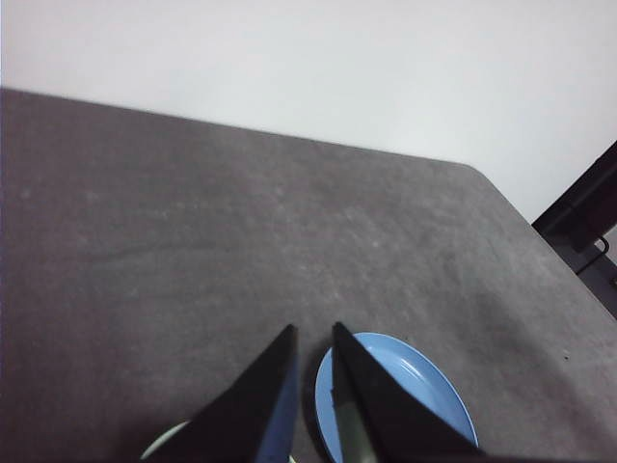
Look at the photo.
The distance from the camera to the plate @ (424, 387) is 538 millimeters.
By my estimate, the spot at (244, 357) is 458 millimeters from the camera.
In this image, the depth of the spot at (192, 389) is roughly 409 millimeters.
As the crow flies, the plate @ (424, 387) to the spot at (262, 258) is 259 millimeters.
